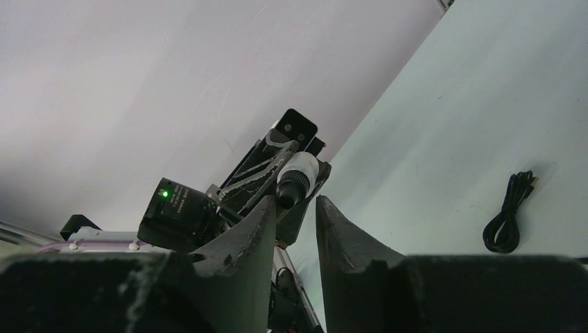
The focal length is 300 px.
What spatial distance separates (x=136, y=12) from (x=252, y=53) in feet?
0.770

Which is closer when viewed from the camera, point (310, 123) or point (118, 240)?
point (310, 123)

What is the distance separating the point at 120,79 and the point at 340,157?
50.8 cm

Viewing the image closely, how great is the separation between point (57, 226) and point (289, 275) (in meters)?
0.551

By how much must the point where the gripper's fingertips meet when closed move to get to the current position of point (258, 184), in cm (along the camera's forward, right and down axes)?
(5.0, -2.5, -0.6)

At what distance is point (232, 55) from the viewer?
65.4 cm

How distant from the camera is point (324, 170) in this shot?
186 mm

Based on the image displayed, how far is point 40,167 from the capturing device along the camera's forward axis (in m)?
0.628

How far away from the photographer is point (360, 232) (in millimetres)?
96

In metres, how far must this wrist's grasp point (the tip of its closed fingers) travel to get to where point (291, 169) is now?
0.019

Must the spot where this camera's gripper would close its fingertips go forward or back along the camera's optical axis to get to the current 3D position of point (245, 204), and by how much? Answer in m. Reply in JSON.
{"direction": "forward", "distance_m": 0.065}

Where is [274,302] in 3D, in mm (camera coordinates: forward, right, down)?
(523, -38, 237)

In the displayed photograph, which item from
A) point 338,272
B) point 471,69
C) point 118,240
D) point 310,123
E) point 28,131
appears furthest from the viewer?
point 28,131

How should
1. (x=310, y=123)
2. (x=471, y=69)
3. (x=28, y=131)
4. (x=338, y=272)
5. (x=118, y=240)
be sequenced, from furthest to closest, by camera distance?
(x=28, y=131), (x=471, y=69), (x=118, y=240), (x=310, y=123), (x=338, y=272)

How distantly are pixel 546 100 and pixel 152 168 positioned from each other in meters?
0.747

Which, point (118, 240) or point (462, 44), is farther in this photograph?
point (462, 44)

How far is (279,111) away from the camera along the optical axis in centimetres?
73.5

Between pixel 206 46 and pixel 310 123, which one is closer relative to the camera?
pixel 310 123

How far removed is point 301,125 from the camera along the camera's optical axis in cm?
32.4

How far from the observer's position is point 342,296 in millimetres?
68

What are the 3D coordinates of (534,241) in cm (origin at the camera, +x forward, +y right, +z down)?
(33.7, 27.2, 8.4)

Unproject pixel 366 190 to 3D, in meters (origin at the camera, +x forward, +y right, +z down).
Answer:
(0.594, 0.139, 0.045)

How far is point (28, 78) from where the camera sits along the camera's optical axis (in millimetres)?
564

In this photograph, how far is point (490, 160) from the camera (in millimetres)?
426

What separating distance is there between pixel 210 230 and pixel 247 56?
1.577ft

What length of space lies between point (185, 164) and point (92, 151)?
0.636 feet

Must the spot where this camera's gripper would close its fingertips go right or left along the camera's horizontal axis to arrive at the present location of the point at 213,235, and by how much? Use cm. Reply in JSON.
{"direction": "left", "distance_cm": 8.3}
